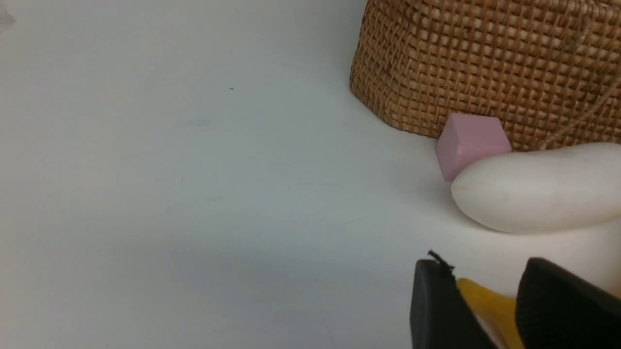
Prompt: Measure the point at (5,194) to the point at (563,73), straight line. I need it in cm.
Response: 34.6

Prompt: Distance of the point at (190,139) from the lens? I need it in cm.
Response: 30.1

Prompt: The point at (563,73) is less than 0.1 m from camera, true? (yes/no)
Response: no

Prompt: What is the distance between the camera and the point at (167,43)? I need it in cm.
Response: 39.4

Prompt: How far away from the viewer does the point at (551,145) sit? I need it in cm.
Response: 32.4

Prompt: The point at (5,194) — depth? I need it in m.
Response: 0.243

